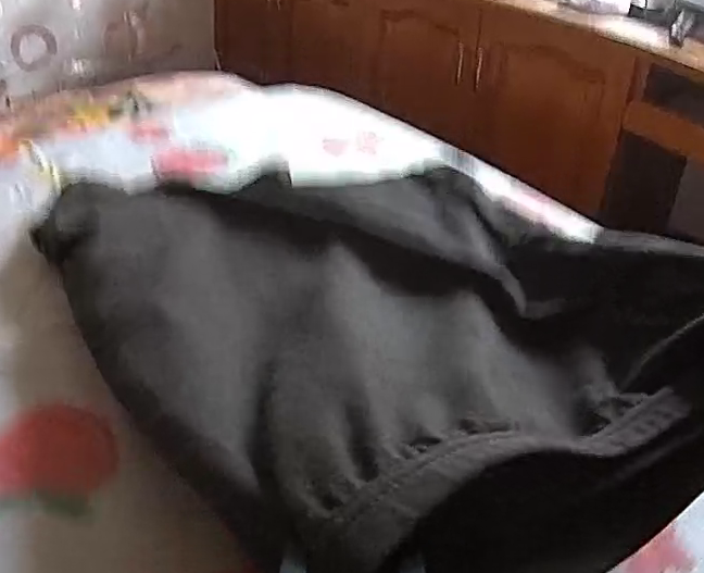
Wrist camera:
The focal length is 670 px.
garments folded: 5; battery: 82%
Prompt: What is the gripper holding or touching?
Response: Small gripper tips seem to show at the bottom edge by the dark garment's waistband, but it isn't clear whether they are gripping it.

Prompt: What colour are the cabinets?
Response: The cabinets are brown.

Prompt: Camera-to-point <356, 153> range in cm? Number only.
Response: 41.9

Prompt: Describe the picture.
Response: A dark garment with a gathered waistband lies spread on a white surface with colourful prints, with brown wooden cabinets behind it.

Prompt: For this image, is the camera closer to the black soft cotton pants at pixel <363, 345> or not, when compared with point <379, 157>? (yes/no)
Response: Yes

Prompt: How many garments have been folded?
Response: 5 garments have been folded.

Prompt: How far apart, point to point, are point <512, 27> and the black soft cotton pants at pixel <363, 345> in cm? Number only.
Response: 135.9

